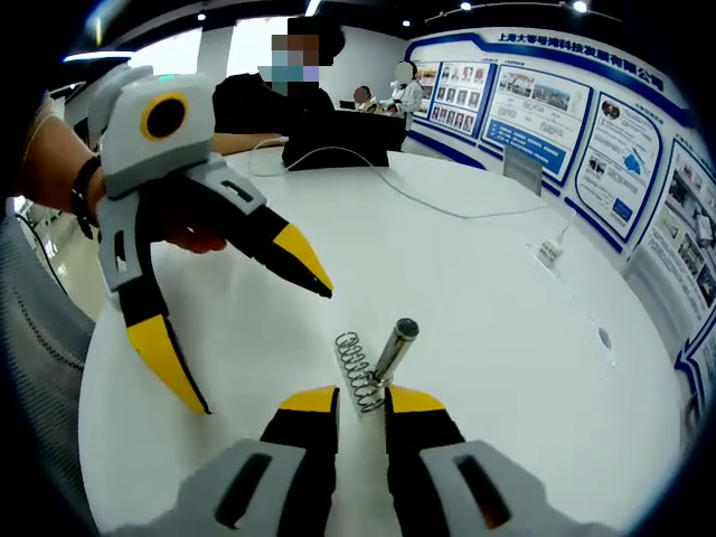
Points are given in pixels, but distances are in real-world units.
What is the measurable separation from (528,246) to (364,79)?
14.841ft

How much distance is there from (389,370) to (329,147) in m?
0.420

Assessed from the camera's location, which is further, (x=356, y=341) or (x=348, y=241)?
(x=348, y=241)

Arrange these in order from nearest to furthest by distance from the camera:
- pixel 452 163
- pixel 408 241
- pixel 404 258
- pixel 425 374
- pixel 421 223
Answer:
pixel 425 374 < pixel 404 258 < pixel 408 241 < pixel 421 223 < pixel 452 163

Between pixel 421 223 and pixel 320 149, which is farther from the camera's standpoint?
pixel 320 149

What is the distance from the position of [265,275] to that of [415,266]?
0.143 meters

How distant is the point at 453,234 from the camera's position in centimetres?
30.0

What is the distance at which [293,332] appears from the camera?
6.16 inches

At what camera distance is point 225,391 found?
0.374 feet

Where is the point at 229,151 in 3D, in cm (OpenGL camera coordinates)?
(-33.1, 31.2, -46.2)

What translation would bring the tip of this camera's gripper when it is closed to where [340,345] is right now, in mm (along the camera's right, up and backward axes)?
(-19, 16, -28)

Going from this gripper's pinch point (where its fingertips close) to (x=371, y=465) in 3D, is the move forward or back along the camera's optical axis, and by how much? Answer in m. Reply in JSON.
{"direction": "back", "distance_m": 0.027}

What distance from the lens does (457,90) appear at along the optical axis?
7.238 ft

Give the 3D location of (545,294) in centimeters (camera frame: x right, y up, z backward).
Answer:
(23.9, -2.4, -24.0)

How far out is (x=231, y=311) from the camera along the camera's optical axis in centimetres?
15.7

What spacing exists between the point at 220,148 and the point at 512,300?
65.6 cm

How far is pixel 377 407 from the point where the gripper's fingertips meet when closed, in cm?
1.8

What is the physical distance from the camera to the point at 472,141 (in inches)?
89.47

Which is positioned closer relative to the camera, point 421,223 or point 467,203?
point 421,223

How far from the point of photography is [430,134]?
296.6 centimetres

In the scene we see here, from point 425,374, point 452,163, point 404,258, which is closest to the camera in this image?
point 425,374

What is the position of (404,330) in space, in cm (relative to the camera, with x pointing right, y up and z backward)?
(1.9, -2.4, -10.2)

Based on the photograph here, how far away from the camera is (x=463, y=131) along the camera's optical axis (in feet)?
7.732

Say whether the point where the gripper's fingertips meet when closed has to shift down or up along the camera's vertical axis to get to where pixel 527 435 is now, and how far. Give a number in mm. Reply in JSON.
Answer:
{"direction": "down", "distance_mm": 56}

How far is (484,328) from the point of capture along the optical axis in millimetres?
185

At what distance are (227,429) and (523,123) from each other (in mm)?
2712

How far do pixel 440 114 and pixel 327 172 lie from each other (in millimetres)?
3301
